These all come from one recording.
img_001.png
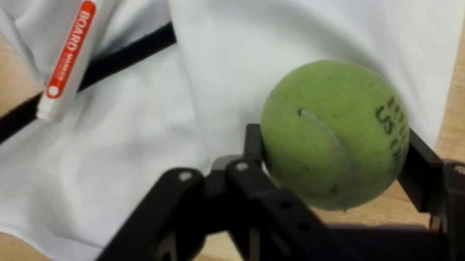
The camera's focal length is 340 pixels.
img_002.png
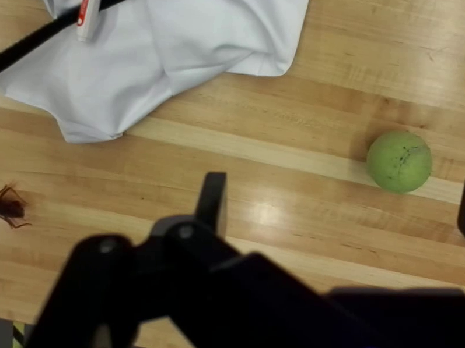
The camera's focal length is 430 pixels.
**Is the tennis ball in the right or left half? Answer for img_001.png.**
right

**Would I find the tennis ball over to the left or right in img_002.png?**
right

